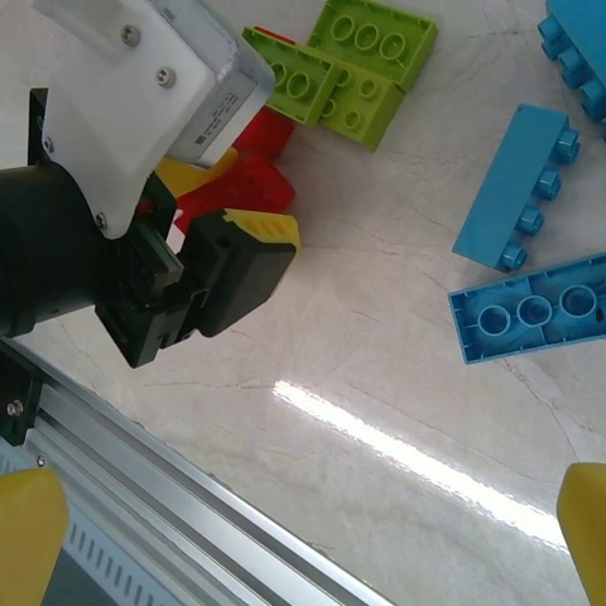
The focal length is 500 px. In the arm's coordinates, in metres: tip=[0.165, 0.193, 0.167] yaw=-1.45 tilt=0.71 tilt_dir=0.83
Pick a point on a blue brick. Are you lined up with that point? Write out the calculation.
Blue brick: pixel (539, 142)
Spot straight below the gripper: (475, 395)
Error right in the picture ≈ 0.034 m
Error up in the picture ≈ 0.103 m
Picture right, in the arm's axes = (cos(yaw), sin(yaw)) = (cos(-1.45), sin(-1.45)) = (0.121, -0.993)
Picture up, in the arm's axes = (-sin(yaw), cos(yaw)) = (0.993, 0.121)
Move = error right × picture right + error up × picture up = 0.034 × (0.121, -0.993) + 0.103 × (0.993, 0.121) = (0.106, -0.021) m
New position = tip + move = (0.165, 0.193) + (0.106, -0.021) = (0.271, 0.172) m
Length of the move = √(0.106² + (-0.021)²) = 0.108 m
Lined up (within 0.02 m)? 0.108 ≥ 0.02, so no
